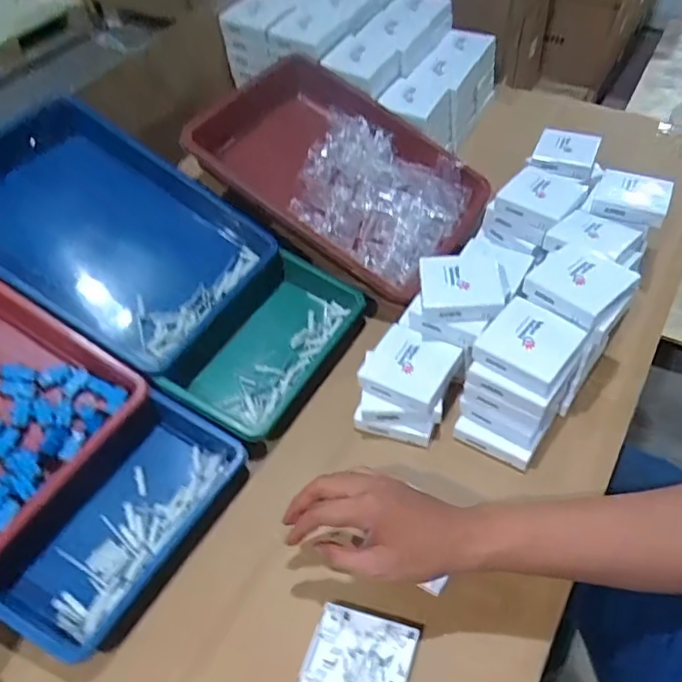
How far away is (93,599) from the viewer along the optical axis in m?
0.510

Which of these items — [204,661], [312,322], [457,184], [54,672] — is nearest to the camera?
[54,672]

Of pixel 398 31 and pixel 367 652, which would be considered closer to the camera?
pixel 367 652

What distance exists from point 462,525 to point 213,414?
0.294 meters

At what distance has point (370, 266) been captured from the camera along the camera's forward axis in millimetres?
740

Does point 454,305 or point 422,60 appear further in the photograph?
point 422,60

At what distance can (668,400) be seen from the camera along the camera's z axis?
1.402 meters

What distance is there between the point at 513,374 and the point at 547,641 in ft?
0.799

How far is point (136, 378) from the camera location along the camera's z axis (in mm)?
595

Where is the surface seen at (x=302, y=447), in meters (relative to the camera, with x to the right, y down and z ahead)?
(-0.051, 0.149, 0.770)

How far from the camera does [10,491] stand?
0.532 metres

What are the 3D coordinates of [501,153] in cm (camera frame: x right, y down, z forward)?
(33.8, -38.1, 119.0)

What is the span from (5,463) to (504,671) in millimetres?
495

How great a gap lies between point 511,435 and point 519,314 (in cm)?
12.5

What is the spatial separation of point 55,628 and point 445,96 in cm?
80.3

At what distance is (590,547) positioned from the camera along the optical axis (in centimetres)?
39.7

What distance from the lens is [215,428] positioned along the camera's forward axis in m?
0.588

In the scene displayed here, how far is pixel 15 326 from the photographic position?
621 millimetres

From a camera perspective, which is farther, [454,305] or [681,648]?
[454,305]

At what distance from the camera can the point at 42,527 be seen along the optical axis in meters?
0.543

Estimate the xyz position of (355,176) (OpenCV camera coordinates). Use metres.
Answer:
(0.025, -0.214, 0.782)

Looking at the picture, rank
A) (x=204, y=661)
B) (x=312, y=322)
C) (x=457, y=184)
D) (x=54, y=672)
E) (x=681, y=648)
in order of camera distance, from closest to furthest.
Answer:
(x=681, y=648), (x=54, y=672), (x=204, y=661), (x=312, y=322), (x=457, y=184)

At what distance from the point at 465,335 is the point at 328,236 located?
0.801ft
